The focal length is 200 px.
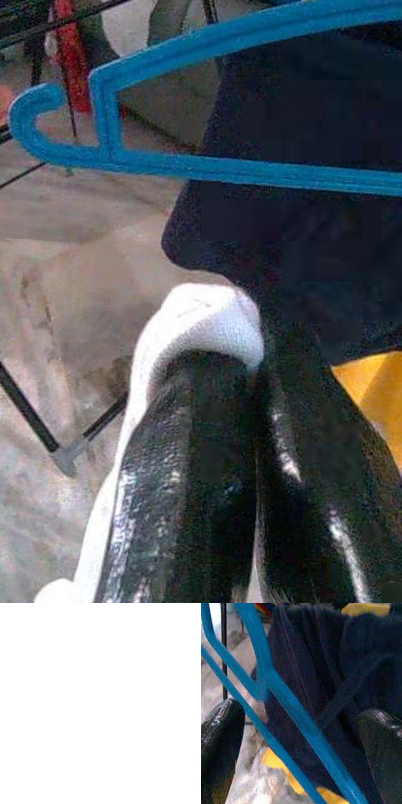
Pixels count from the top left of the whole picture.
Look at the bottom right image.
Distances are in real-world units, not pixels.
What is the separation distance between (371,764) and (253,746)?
0.736m

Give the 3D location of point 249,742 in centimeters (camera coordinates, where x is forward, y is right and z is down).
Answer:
(78.2, -20.9, 15.5)

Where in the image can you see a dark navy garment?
(333, 663)

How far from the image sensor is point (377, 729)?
0.280 ft

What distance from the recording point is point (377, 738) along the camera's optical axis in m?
0.085

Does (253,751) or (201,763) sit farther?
(253,751)

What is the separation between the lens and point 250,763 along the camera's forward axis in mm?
735

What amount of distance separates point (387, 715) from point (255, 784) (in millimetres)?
699

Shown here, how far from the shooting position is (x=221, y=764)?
6.7 centimetres

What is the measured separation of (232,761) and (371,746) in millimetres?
59

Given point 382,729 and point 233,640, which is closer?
point 382,729

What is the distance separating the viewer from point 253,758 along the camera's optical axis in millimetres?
748

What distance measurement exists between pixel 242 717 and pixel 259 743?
0.724 metres

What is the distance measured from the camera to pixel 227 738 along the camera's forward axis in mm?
72

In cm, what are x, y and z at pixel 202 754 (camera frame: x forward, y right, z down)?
(5.9, -3.1, 1.6)

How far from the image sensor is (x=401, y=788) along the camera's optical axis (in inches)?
2.75

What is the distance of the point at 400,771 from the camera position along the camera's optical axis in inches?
2.77

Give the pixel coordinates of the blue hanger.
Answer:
[273,688]

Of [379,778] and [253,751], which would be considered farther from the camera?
[253,751]
